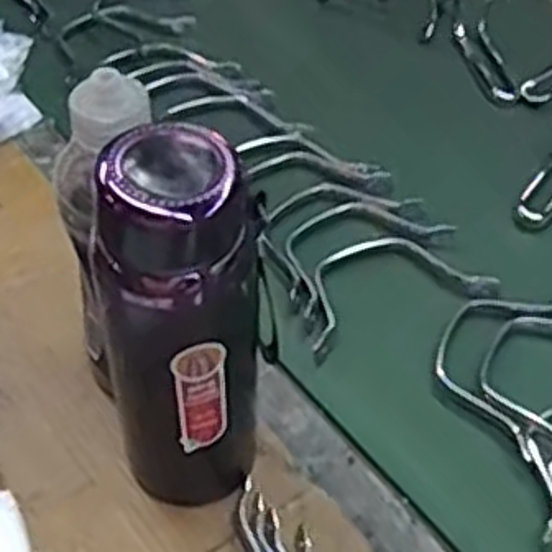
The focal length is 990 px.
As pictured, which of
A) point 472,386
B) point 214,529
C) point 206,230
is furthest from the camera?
point 472,386

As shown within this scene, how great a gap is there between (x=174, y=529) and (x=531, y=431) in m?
0.22

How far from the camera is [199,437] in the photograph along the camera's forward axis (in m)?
0.53

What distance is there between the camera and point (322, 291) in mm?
683

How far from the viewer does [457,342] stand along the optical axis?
2.156 ft

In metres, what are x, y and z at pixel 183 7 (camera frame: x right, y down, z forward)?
(-0.090, -0.260, 0.939)

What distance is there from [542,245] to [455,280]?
8.1 cm

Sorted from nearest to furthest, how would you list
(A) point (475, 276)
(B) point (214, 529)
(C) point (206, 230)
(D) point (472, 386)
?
(C) point (206, 230), (B) point (214, 529), (D) point (472, 386), (A) point (475, 276)

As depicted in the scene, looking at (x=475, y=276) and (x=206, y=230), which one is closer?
(x=206, y=230)

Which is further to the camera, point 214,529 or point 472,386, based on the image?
point 472,386

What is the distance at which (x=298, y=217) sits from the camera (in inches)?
28.54

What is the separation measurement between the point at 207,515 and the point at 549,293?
11.38 inches

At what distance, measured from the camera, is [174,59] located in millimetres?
858

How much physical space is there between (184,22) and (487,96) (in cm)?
28.6

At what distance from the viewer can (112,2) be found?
90.9 centimetres

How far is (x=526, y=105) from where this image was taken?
0.85 m

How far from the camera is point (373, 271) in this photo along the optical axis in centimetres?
69.9

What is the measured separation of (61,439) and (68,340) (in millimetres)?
72

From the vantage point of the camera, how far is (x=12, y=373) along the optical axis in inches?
25.35

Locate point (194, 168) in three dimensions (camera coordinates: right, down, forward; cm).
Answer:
(-3.5, -4.7, 42.4)

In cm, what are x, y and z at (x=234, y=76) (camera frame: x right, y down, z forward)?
(-3.6, -17.3, 84.7)

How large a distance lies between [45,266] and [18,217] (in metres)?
0.06
